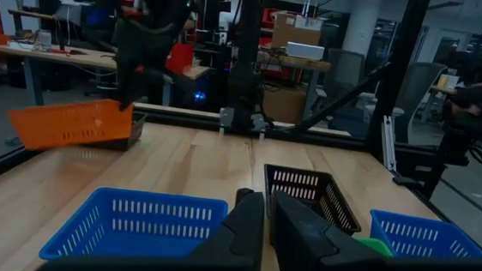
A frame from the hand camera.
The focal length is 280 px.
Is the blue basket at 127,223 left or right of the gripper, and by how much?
16.0 cm left to line up with the blue basket at 127,223.
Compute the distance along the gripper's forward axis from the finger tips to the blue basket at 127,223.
20.0 cm from the fingertips.
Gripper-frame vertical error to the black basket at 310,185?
For the arm to point straight at the black basket at 310,185, its up/down shift in the gripper's own frame is 15.2 cm down.
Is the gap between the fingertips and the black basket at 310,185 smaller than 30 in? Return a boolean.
True
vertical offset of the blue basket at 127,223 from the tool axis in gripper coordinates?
The up/down move of the end effector in its own frame that lines it up with the blue basket at 127,223 is 14.1 cm down.
